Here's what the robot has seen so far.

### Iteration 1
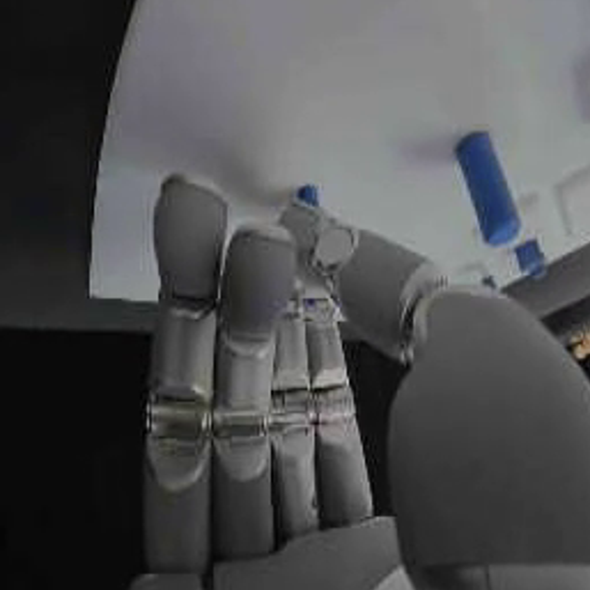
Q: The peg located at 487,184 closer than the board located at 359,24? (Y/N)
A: N

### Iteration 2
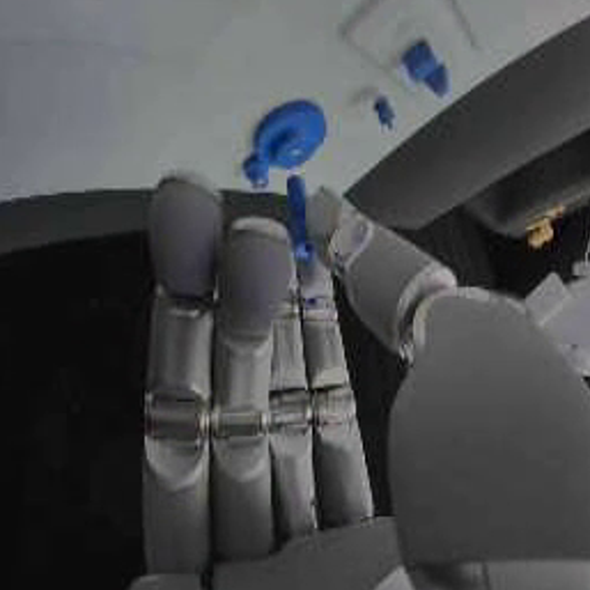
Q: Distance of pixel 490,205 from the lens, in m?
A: 1.138m
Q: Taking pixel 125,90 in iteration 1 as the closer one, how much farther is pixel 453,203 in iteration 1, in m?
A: 0.074m

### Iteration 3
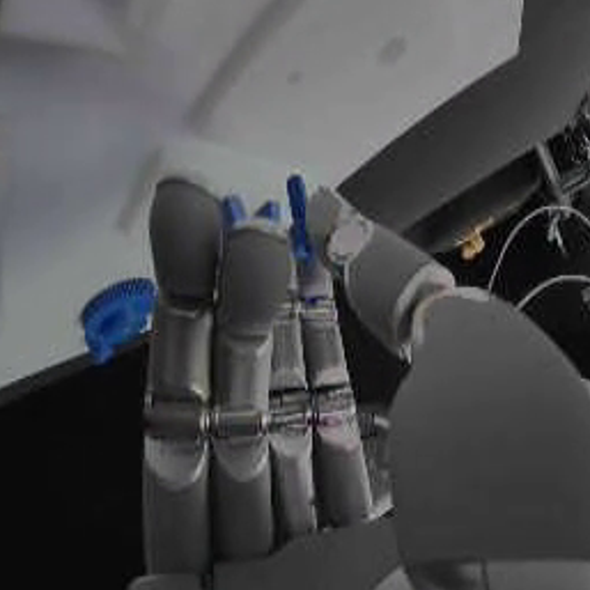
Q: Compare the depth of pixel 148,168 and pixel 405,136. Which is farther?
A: Pixel 405,136
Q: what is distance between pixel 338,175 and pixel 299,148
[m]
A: 0.069m
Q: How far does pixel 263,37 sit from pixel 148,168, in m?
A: 0.071m
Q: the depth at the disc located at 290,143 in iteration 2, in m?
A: 0.243m
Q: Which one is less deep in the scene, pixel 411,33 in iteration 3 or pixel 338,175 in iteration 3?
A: Pixel 411,33 in iteration 3

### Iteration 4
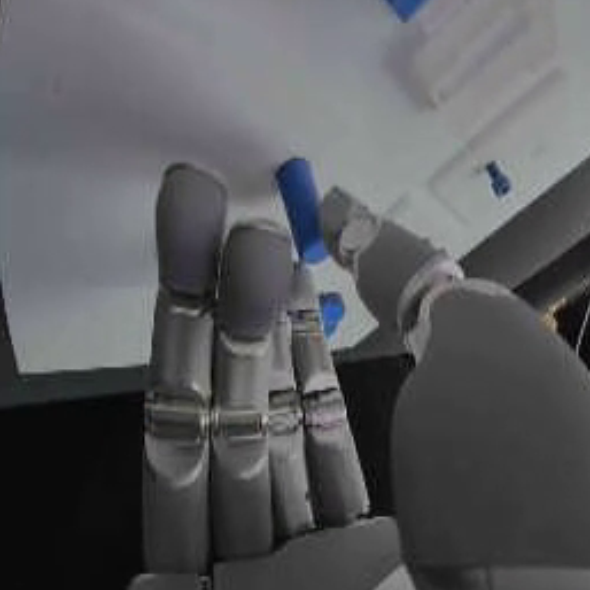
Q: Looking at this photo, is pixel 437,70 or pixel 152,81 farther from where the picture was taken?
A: Pixel 437,70
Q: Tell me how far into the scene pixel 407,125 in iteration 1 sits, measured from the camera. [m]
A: 0.109m
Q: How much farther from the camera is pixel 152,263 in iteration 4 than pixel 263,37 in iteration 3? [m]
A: 0.059m
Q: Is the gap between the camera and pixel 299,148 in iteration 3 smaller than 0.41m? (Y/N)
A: Y
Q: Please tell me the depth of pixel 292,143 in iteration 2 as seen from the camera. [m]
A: 0.243m
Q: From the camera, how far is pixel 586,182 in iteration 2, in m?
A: 0.840m
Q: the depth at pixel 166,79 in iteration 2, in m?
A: 0.167m
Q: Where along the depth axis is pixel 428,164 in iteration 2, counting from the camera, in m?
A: 0.425m
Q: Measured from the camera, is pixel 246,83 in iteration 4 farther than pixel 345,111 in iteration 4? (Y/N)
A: N
